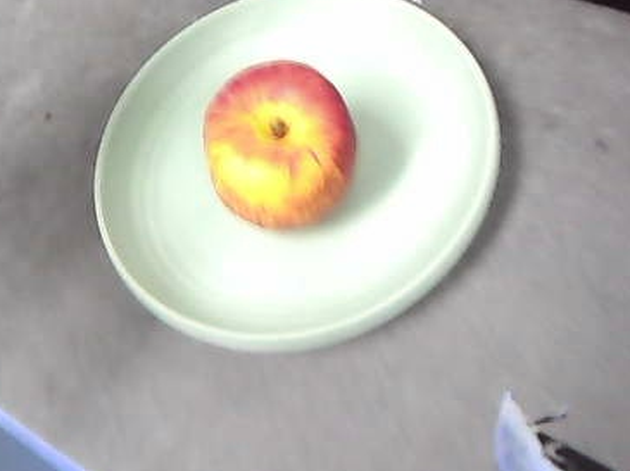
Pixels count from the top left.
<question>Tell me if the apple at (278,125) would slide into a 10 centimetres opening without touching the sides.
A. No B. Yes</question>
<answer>B</answer>
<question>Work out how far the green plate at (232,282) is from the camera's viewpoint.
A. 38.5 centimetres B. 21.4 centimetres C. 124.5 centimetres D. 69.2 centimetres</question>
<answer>A</answer>
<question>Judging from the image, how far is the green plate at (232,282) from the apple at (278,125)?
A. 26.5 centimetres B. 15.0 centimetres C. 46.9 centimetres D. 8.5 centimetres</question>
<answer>D</answer>
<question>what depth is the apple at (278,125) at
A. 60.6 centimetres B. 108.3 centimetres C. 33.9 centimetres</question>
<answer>C</answer>
